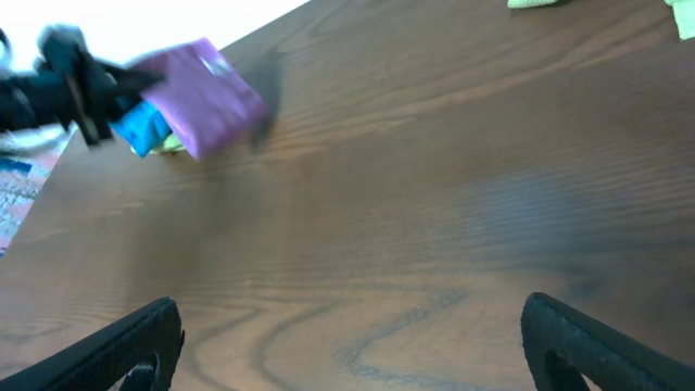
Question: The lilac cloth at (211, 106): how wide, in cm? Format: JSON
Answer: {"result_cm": 13.4}

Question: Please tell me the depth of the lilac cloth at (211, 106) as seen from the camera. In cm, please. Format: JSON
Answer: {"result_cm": 42.4}

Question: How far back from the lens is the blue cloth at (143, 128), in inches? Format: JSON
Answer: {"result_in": 21.3}

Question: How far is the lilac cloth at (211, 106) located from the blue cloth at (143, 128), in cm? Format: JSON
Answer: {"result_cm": 18.9}

